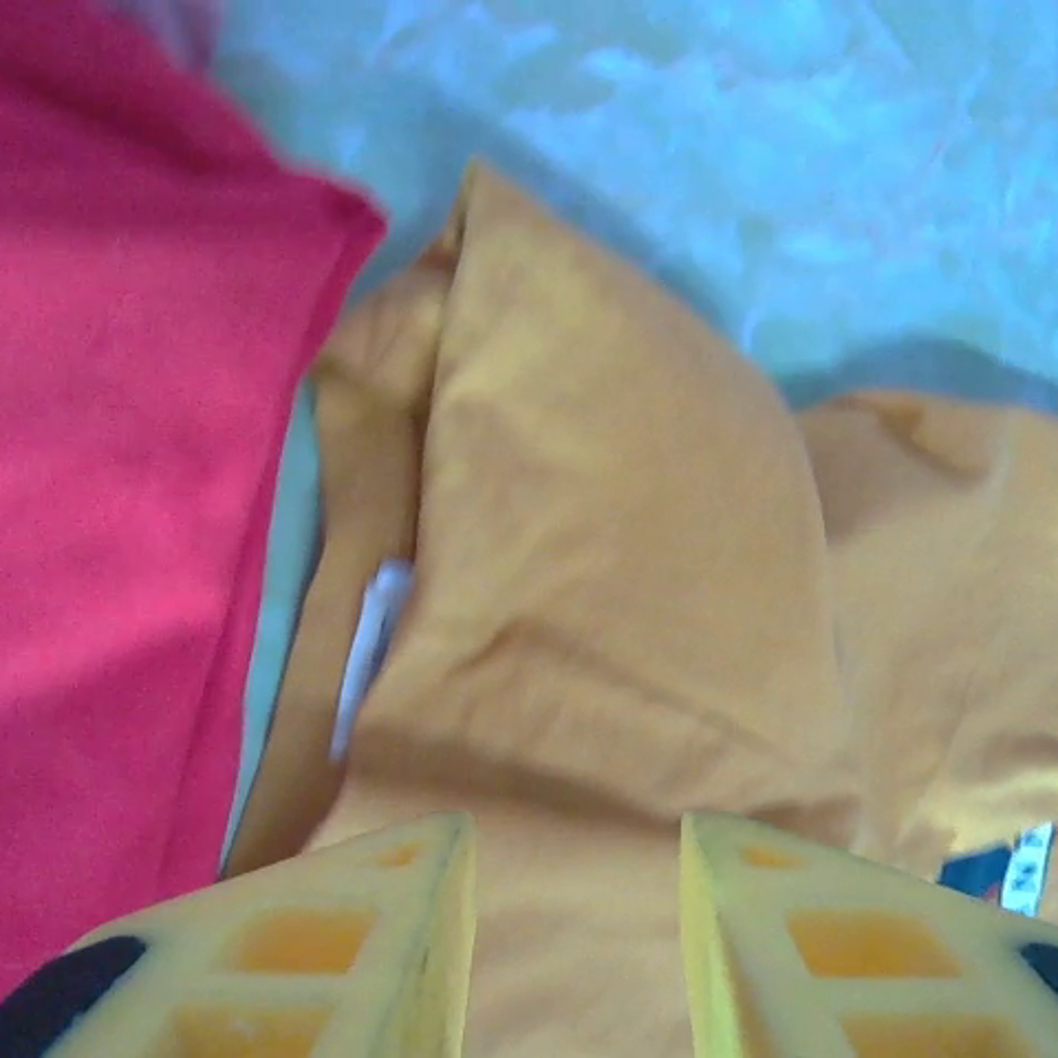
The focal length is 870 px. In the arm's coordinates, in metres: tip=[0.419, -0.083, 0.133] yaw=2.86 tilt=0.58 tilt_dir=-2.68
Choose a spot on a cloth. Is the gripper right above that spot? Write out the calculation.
Cloth: at (104, 285)
Going straight down, the gripper lands at: (367, 599)
Error right in the image: about -0.046 m
Error up in the image: about 0.059 m
Image right, in the arm's axes = (cos(yaw), sin(yaw)) = (cos(2.86), sin(2.86)) = (-0.961, 0.278)
Image up, in the arm's axes = (-sin(yaw), cos(yaw)) = (-0.278, -0.961)
Move = error right * image right + error up * image up = -0.046 * (-0.961, 0.278) + 0.059 * (-0.278, -0.961) = (0.028, -0.069) m
Target = tip + move = (0.419, -0.083) + (0.028, -0.069) = (0.447, -0.152) m
Length of the move = sqrt(0.028^2 + (-0.069)^2) = 0.074 m
Lined up (within 0.02 m)? 0.074 >= 0.02, so no
